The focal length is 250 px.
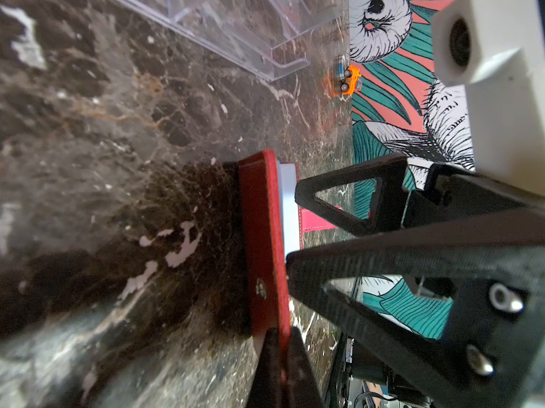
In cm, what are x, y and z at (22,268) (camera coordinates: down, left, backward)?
(1.5, 6.0, -6.3)

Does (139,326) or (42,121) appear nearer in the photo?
(42,121)

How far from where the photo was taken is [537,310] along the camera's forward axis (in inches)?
2.51

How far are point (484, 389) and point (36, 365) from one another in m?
0.125

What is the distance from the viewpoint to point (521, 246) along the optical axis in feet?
0.201

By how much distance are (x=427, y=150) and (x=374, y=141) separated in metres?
0.127

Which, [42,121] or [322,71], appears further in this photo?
[322,71]

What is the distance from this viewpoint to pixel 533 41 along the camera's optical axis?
0.084m

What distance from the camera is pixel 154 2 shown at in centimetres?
9.5

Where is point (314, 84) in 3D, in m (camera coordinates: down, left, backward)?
(-0.133, -0.050, -0.290)

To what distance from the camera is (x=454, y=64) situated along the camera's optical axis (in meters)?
0.108

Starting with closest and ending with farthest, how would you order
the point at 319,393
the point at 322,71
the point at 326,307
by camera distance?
the point at 319,393 → the point at 326,307 → the point at 322,71

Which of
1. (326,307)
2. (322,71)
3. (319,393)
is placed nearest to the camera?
(319,393)

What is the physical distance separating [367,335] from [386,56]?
69.0cm

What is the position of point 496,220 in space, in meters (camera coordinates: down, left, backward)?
(0.005, -0.068, -0.072)

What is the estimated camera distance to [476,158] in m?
0.127

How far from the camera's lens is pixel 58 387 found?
0.070 metres

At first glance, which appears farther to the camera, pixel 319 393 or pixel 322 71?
pixel 322 71

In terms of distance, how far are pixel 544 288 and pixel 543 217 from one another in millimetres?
19

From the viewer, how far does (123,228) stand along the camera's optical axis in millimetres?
85

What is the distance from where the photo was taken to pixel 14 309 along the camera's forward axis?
0.062 m

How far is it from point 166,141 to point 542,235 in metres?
0.123

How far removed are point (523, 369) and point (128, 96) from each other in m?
0.145
